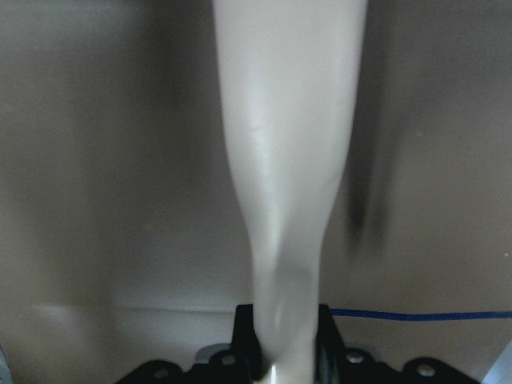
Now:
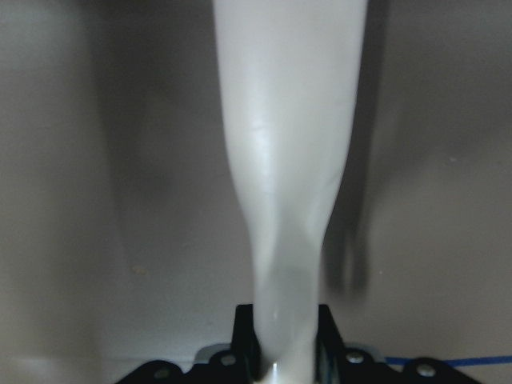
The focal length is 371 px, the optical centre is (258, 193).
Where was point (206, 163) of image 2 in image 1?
[206, 134]
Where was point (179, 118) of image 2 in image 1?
[184, 95]
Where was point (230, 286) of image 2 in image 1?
[226, 243]
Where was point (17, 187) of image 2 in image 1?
[44, 153]
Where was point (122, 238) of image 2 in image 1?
[133, 198]
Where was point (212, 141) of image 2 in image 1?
[212, 115]
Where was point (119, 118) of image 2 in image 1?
[133, 94]
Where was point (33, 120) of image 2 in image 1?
[59, 95]
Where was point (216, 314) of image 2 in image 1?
[214, 268]
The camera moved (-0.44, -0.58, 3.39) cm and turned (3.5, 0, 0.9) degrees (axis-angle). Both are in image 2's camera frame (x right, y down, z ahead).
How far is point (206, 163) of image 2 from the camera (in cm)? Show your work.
In image 1: (206, 134)
Lens distortion: small
With the camera's turn undone = (206, 134) rotated by (-3.5, 0, -0.9) degrees = (206, 158)
Disparity in y = 158 - 163 = -5 px, too small to triangulate
Depth ≈ 19.2 cm
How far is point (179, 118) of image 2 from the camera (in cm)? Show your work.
In image 1: (184, 95)
Lens distortion: small
With the camera's turn undone = (184, 95) rotated by (-3.5, 0, -0.9) degrees = (184, 120)
Disparity in x = 184 - 179 = 5 px, too small to triangulate
Depth ≈ 17.8 cm
